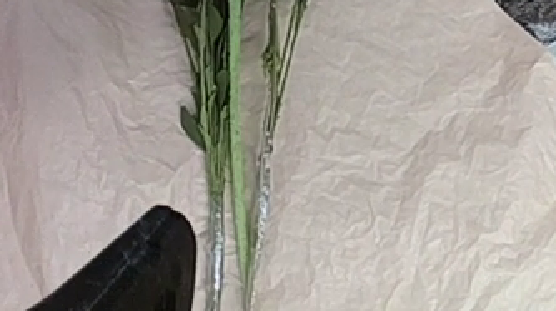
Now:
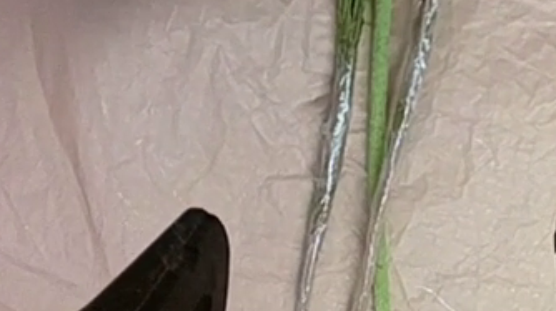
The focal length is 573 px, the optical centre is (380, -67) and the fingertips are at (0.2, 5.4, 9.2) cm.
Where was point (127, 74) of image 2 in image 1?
[75, 218]
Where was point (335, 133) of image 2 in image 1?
[215, 252]
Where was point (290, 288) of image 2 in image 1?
out of view
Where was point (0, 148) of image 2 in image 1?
out of view
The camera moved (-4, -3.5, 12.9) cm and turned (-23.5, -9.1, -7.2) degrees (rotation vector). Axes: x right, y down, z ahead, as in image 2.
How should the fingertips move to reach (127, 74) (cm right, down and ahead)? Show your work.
Match in image 1: (75, 218)
Lens distortion: too large to triangulate
Depth: about 20.1 cm
Right of the camera: about -9.7 cm
Down from the camera: about 5.4 cm
Offset = (right, down, depth) - fingertips = (-9.7, 5.4, 20.1) - (0.2, 5.4, 9.2) = (-9.9, 0.0, 10.9) cm
If I closed now, would that point be between the fingertips? no
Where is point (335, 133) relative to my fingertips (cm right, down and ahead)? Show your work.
Match in image 1: (215, 252)
Lens distortion: too large to triangulate
Depth: about 21.4 cm
Right of the camera: about -1.7 cm
Down from the camera: about 7.8 cm
Offset = (right, down, depth) - fingertips = (-1.7, 7.8, 21.4) - (0.2, 5.4, 9.2) = (-1.9, 2.4, 12.2) cm
If I closed now, would that point be between the fingertips? no
